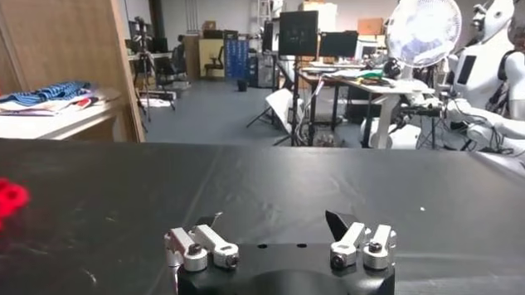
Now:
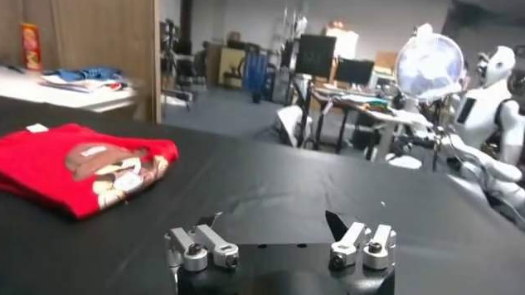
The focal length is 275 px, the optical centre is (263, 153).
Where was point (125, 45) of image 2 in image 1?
[90, 54]
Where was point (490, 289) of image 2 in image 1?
out of view
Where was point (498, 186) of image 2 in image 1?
[509, 143]
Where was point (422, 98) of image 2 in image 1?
[416, 62]
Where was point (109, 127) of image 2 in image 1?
[78, 156]
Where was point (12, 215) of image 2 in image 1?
out of view
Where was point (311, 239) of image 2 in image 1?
hidden
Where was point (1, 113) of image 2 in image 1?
out of view
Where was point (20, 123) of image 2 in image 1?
out of view
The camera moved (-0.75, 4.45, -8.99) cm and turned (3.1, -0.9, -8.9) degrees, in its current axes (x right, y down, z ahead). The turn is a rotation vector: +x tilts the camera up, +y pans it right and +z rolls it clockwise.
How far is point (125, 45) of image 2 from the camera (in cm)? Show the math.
Same point in image 1: (90, 54)
Lens distortion: small
With the camera's turn undone = (90, 54) rotated by (-3.1, 0.9, 8.9) degrees = (115, 47)
Shift in x = 115 − 125 = -10 px
Pixels from centre = 115 − 263 = -148 px
Depth = (focal length × move right − pixels from centre × move ahead) / shift = (275 × (-0.75) − (-148) × (-8.99)) / (-10) = (-206.25 − 1330.52) / (-10) = -1536.77 / (-10) = 153.7 cm
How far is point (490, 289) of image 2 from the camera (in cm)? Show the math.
Same point in image 1: out of view, so can't triangulate
Depth ≈ 34.1 cm
